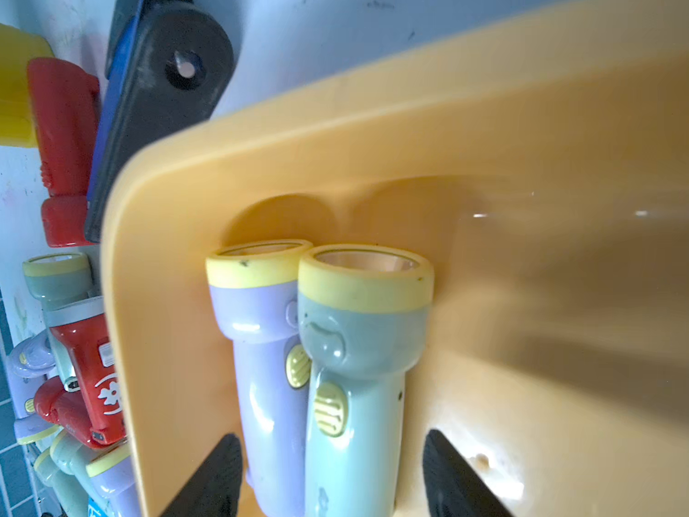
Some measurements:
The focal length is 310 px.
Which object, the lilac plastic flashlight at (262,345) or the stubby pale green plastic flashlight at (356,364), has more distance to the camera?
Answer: lilac plastic flashlight
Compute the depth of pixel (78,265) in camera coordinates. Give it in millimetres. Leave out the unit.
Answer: 269
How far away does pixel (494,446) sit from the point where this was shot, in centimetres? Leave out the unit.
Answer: 12
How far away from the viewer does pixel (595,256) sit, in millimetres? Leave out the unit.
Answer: 94
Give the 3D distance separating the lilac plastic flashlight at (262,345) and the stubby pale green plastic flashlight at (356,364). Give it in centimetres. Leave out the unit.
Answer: 5
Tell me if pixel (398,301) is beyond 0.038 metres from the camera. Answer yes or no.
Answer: yes
